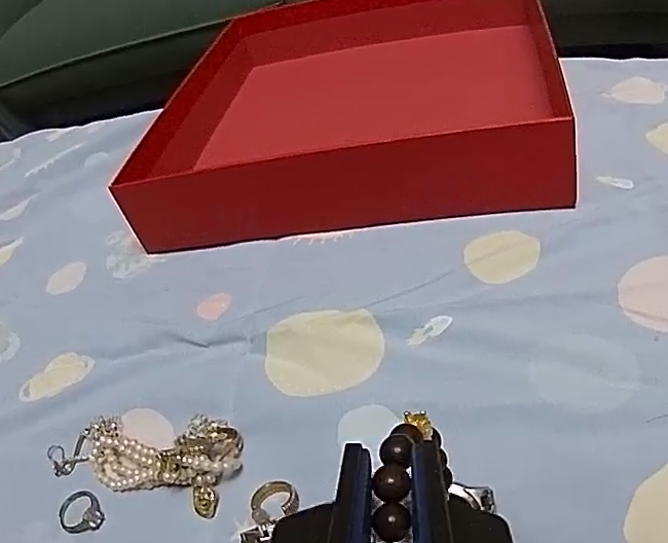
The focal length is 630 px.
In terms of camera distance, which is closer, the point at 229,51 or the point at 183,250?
the point at 183,250

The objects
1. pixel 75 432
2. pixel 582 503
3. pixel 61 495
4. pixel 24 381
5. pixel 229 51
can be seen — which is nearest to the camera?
pixel 582 503

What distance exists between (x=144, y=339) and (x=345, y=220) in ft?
0.382

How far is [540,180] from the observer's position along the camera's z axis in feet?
0.916

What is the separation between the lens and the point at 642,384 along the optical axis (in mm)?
208

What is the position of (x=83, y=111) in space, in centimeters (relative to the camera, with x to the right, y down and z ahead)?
(-51.5, -32.7, 119.7)

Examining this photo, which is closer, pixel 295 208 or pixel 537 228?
pixel 537 228

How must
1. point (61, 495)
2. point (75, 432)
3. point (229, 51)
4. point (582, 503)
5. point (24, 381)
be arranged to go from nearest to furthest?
point (582, 503) < point (61, 495) < point (75, 432) < point (24, 381) < point (229, 51)

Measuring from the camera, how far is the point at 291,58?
0.504m

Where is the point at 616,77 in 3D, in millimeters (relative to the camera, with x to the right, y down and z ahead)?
(178, -126, 363)

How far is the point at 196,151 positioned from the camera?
0.418 metres

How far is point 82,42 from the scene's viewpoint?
106.2 cm

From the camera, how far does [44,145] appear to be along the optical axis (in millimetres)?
545

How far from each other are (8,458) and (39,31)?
1.102m

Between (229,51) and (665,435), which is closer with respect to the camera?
(665,435)

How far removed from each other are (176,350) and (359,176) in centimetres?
11.9

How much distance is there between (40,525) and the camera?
0.777 ft

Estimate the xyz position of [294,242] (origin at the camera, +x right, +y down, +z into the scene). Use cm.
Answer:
(-2.0, -1.5, 32.6)

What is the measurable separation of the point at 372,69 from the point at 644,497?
35.9cm

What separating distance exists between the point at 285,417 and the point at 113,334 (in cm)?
11.9

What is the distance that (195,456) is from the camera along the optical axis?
0.790 feet

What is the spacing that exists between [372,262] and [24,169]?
1.259ft

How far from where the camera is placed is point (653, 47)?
2.875 feet
